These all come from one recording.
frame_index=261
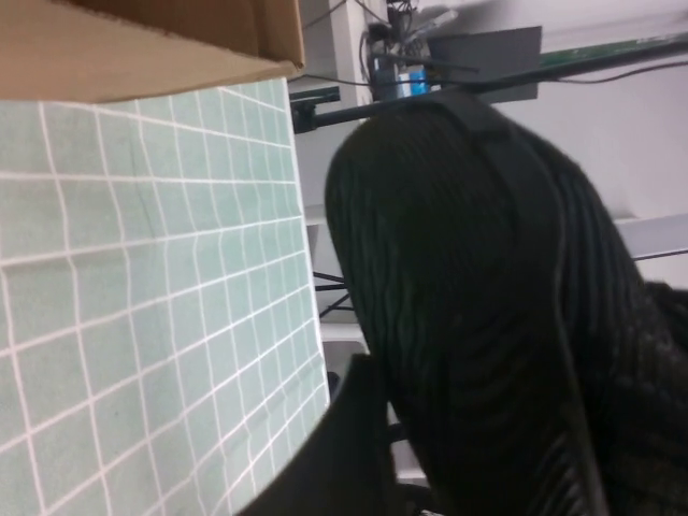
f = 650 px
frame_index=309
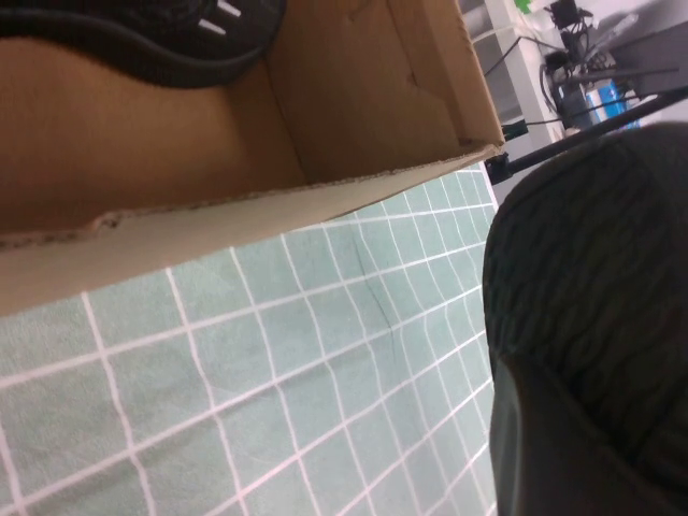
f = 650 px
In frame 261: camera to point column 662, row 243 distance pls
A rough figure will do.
1523 mm
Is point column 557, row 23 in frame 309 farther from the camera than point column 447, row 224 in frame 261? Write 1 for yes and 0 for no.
1
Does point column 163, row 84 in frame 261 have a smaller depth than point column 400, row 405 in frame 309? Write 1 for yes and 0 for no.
1
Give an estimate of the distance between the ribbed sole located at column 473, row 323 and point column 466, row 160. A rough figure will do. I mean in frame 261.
23 mm
